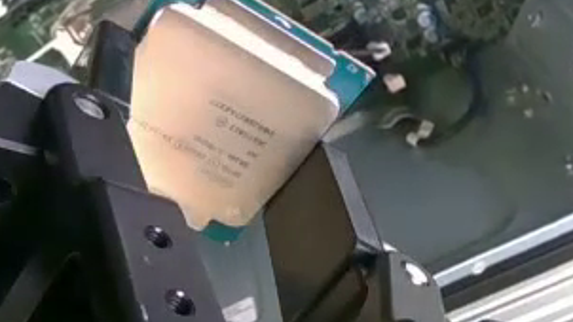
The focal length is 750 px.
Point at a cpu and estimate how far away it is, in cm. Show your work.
Pixel: (222, 122)
Edges: (135, 52), (303, 160)
Size in the image = √((303 − 135)² + (160 − 52)²) = 200 px
Real size ≈ 4.0 cm
Depth = focal length × real size ÷ size in the image = 750 × 4.0 ÷ 200 = 15.0 cm
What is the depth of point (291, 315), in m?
0.135
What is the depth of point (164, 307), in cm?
7.7
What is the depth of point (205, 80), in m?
0.142
